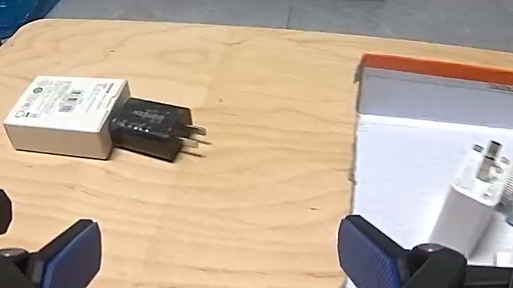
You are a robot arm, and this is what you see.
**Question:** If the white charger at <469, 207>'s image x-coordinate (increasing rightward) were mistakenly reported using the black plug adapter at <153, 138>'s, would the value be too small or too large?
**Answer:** Too small

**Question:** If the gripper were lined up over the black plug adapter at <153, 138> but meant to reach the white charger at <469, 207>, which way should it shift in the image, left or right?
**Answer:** Right

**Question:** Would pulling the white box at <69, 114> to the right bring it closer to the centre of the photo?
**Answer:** Yes

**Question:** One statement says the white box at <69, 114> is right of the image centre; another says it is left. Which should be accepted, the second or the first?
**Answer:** The second

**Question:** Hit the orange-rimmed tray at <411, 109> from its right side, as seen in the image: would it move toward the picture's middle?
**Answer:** Yes

